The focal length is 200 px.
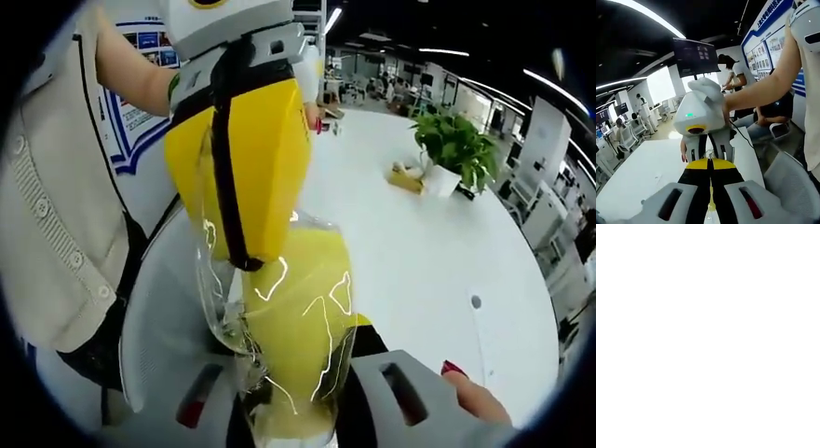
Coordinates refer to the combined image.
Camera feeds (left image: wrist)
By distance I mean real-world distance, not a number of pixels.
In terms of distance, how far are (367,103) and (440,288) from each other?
19.386ft

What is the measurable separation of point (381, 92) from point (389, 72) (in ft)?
2.340

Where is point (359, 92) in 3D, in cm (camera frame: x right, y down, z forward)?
(172.2, -366.8, 454.5)

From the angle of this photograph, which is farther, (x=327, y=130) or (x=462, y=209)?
(x=327, y=130)

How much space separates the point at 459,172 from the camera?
484 mm

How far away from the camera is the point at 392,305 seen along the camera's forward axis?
0.352 meters

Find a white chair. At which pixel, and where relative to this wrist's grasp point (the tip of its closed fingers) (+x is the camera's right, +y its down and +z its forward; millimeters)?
(159, 308), offset (-256, 97, 124)

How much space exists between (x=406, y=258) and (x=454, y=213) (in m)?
0.337

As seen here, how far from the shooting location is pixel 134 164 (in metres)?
1.053

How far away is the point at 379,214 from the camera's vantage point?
1.790 feet

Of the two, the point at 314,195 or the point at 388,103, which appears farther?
the point at 388,103

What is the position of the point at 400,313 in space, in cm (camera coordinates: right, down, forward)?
(21.0, 19.3, 33.5)

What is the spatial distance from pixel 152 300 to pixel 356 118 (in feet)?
5.066

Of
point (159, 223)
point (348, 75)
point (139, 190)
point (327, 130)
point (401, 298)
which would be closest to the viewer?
point (401, 298)

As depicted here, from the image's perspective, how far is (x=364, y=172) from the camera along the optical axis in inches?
27.76

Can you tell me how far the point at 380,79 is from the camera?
4257 mm

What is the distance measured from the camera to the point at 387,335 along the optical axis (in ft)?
1.007

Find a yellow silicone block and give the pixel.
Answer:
(296, 308)

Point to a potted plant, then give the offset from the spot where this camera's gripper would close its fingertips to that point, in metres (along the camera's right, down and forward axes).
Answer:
[450,140], offset (0.466, -0.309, 0.320)

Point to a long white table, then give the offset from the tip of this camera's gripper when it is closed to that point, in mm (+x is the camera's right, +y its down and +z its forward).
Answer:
(419, 252), offset (304, 28, 316)

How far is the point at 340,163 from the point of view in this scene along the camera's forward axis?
0.753 metres
